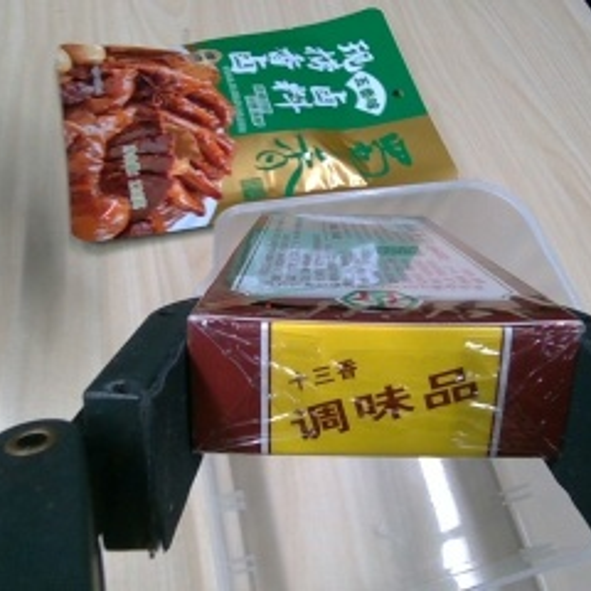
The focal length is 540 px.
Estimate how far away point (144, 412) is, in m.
0.066
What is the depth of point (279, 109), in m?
0.343
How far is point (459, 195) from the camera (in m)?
0.227
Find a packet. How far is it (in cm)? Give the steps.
Pixel: (277, 114)
Edge pixels: (67, 144), (422, 104)
Apparent span = sqrt((422 - 67)^2 + (144 - 104)^2) = 357 px
True span: about 22.9 cm
Depth = focal length * true span / apparent span = 540 * 22.9 / 357 = 34.6 cm
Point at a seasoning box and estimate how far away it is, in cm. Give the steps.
Pixel: (377, 348)
Edge pixels: (188, 333), (579, 339)
Apparent span = sqrt((579 - 188)^2 + (339 - 333)^2) = 391 px
True span: about 5.8 cm
Depth = focal length * true span / apparent span = 540 * 5.8 / 391 = 8.0 cm
